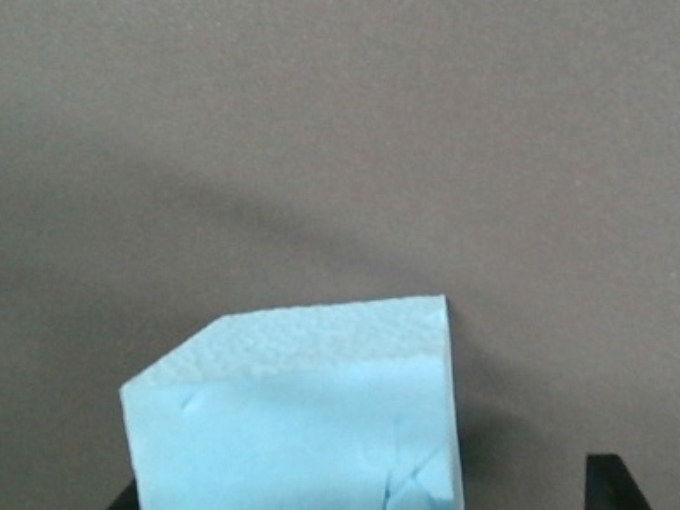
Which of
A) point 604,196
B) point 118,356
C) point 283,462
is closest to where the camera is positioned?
point 283,462

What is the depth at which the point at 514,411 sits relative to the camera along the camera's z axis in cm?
17.2

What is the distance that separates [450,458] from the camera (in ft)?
0.39

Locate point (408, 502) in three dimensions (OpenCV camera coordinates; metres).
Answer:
(0.012, 0.044, 0.119)

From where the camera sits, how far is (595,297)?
16.5 cm

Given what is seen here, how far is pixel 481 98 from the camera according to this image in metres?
0.16

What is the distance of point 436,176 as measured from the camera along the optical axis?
16.7 cm

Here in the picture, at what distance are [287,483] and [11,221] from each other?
0.11m

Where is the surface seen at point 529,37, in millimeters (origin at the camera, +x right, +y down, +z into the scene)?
(47, -54, 159)

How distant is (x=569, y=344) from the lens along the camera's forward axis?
168 millimetres

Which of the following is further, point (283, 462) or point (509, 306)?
point (509, 306)

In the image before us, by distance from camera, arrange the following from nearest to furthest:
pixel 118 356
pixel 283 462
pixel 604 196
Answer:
pixel 283 462 → pixel 604 196 → pixel 118 356

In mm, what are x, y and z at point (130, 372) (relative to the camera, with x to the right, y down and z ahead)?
(-54, 30, 183)

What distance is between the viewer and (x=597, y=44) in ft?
0.52

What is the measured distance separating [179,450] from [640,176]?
0.12 m

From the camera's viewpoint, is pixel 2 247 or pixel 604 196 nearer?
pixel 604 196

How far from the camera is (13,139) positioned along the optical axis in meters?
0.18

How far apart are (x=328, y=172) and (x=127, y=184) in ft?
0.17

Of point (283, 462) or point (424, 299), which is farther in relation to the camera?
point (424, 299)

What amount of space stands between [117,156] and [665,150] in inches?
5.42

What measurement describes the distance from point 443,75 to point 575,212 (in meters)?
0.05

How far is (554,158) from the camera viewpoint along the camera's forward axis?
162 millimetres

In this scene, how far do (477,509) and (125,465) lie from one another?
94 mm
